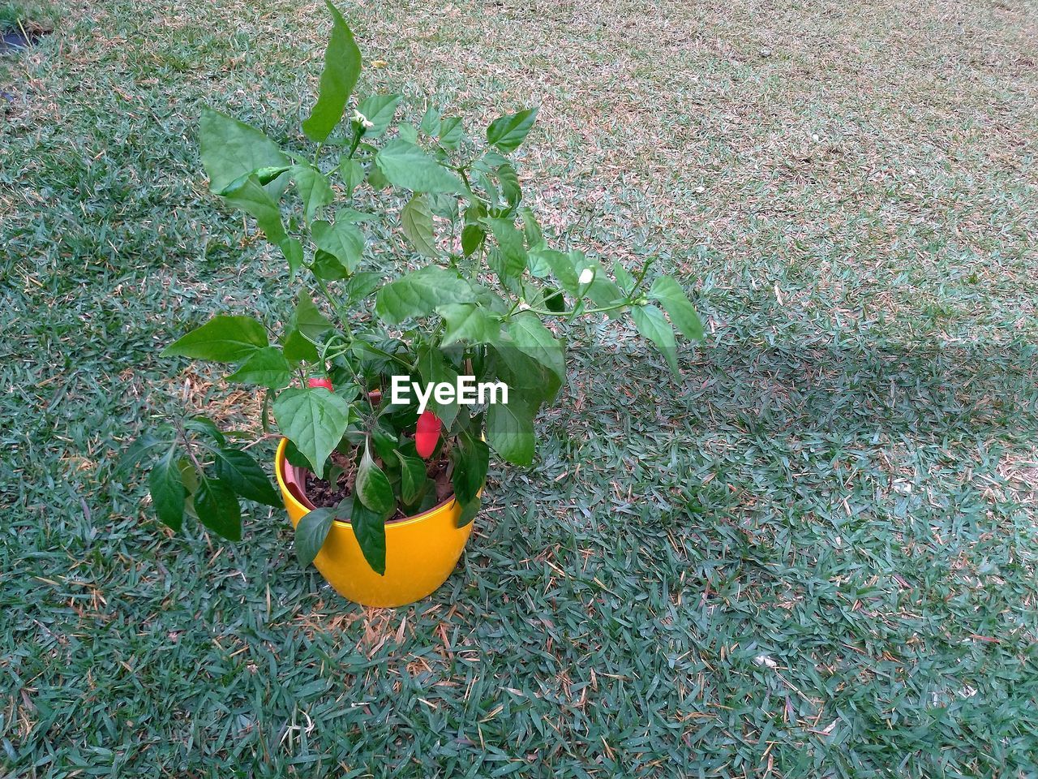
the plant stem near (577, 310) grasp width: 3 millimetres
depth to the yellow flower pot: 788 millimetres
farther target (the pot rim, the plant stem near (577, 310)): The pot rim
